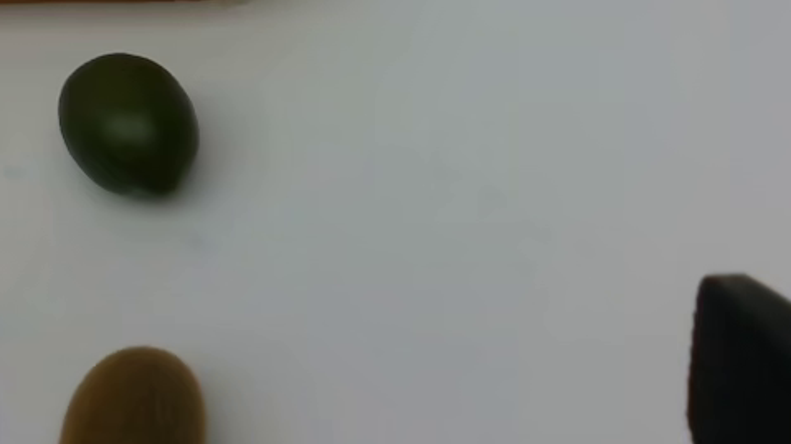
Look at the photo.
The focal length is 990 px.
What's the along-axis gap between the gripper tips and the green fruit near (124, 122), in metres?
0.292m
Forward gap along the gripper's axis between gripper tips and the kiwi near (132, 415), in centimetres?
17.9cm
